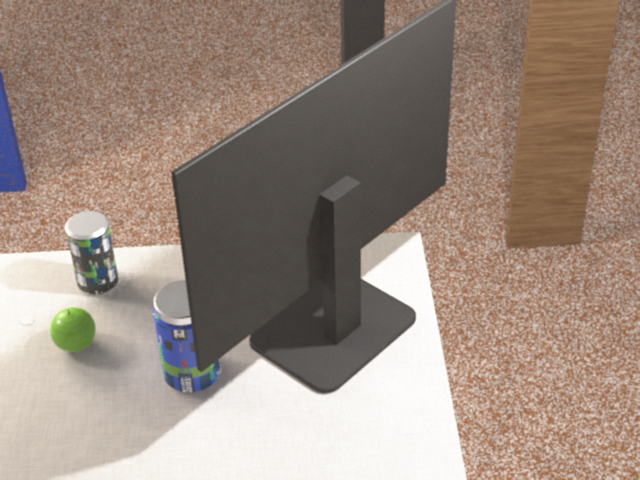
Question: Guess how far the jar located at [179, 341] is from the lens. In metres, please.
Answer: Around 1.60m.

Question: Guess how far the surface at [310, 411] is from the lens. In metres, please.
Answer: Around 1.64m.

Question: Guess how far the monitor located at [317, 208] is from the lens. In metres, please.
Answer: Around 1.58m.

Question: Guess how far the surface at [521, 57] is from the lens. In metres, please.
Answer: Around 3.77m.

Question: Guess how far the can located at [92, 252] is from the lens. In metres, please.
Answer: Around 1.77m.

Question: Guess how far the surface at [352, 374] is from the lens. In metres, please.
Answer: Around 1.68m.

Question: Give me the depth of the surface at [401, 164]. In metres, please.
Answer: Around 1.70m.

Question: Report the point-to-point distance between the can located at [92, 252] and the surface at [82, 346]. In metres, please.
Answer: Around 0.15m.

